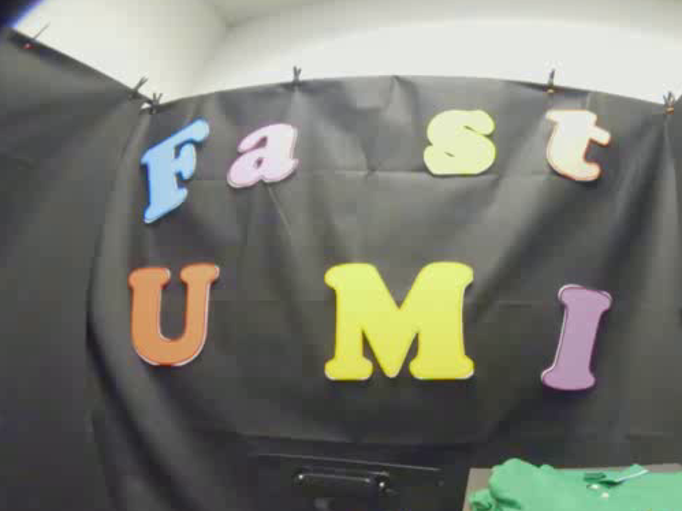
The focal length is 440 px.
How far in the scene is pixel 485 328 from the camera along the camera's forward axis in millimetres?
999

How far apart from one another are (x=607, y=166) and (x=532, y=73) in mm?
482

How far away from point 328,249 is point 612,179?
0.805 m

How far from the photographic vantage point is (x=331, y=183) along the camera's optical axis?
4.021 feet

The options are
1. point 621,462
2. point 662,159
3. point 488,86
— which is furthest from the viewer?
point 488,86

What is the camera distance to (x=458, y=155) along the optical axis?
117.3 centimetres

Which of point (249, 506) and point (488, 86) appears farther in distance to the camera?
point (488, 86)

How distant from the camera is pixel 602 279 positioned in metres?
0.961

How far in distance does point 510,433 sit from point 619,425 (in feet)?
0.944

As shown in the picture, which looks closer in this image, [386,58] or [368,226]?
[368,226]

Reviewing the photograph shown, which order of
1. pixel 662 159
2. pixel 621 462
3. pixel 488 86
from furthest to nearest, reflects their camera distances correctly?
pixel 488 86 > pixel 662 159 > pixel 621 462

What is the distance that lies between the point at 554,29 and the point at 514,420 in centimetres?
155.4

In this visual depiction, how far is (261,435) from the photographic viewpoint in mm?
1075

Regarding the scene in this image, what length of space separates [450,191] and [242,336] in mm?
698

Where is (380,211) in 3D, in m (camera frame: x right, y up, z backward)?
(0.098, 0.132, -1.161)

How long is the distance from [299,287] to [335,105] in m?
0.654

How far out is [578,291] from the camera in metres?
0.965

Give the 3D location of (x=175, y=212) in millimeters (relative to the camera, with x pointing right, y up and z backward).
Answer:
(-563, 186, -1367)

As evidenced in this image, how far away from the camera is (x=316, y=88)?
1.384 metres

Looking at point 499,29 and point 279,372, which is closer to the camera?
point 279,372

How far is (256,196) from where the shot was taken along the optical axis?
1.290 metres

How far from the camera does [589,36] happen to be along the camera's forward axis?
4.195 ft

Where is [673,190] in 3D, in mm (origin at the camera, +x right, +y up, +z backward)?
(890, 266, -981)
